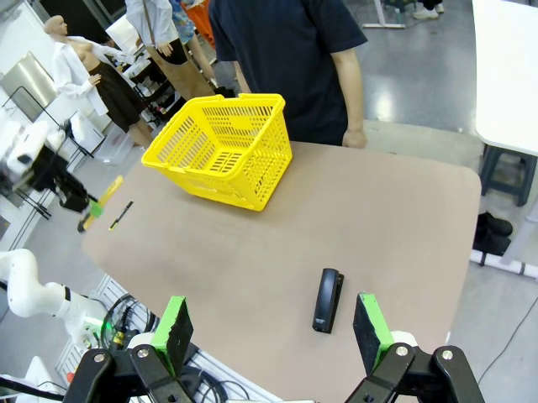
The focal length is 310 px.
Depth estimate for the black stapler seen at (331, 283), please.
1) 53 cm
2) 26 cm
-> 1
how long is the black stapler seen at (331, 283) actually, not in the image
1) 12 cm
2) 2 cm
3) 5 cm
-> 1
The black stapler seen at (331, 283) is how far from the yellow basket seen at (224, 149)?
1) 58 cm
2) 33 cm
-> 1
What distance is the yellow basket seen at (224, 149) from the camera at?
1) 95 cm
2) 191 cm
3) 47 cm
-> 1
